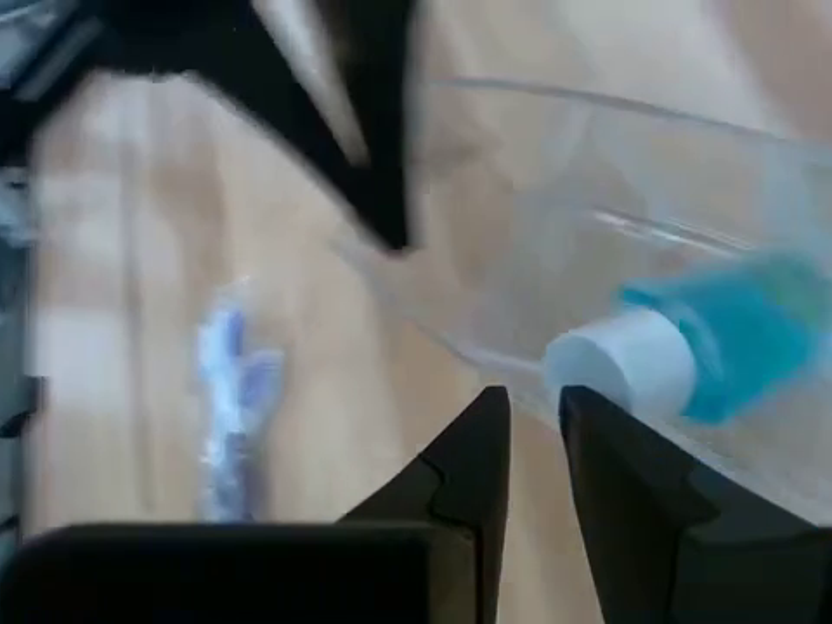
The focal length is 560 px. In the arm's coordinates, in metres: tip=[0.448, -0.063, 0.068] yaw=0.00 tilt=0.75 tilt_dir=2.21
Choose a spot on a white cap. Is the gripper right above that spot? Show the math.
White cap: pixel (624, 366)
Going straight down, the gripper lands at: (639, 419)
Gap right in the image ≈ 0.017 m, after correcting for the viewing angle (in raw pixels, the point is left of the landing spot)
Gap up in the image ≈ 0.008 m
Image right, in the arm's axes = (cos(yaw), sin(yaw)) = (cos(0.00), sin(0.00)) = (1.000, 0.000)
Image up, in the arm's axes = (-sin(yaw), cos(yaw)) = (0.000, 1.000)
Move = gap right × image right + gap up × image up = 0.017 × (1.000, 0.000) + 0.008 × (0.000, 1.000) = (0.017, 0.008) m
New position = tip + move = (0.448, -0.063) + (0.017, 0.008) = (0.465, -0.055) m
Length of the move = √(0.017² + 0.008²) = 0.019 m
Lined up (within 0.02 m)? 0.019 < 0.02, so yes
